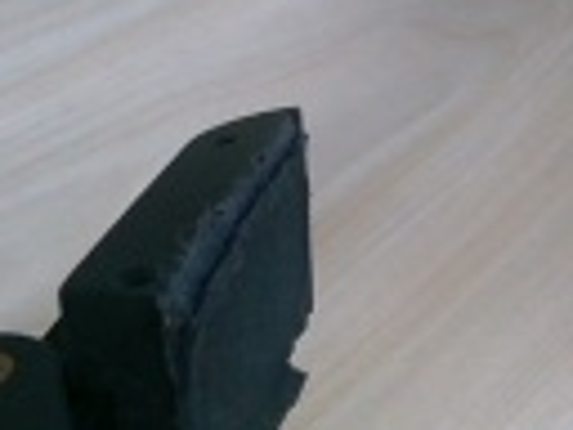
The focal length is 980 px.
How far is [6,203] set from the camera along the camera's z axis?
22.6 centimetres

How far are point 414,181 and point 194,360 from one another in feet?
0.61

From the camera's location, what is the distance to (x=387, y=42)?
0.27 metres

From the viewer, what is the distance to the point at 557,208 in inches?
10.34

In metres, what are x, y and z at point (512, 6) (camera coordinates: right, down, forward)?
(0.068, -0.063, 0.285)

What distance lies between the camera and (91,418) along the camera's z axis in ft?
0.24

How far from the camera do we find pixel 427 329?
0.24 m

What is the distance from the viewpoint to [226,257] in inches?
3.11

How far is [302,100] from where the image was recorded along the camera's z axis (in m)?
0.25

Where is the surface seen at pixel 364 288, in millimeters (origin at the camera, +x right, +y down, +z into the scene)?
(20, 18, 240)

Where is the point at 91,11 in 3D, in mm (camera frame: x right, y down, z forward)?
(-45, -50, 248)

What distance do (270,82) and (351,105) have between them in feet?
0.07

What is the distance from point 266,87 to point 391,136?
0.114 ft

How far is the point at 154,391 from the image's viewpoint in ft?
0.24

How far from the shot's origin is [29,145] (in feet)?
0.76

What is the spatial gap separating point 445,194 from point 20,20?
11.0 centimetres
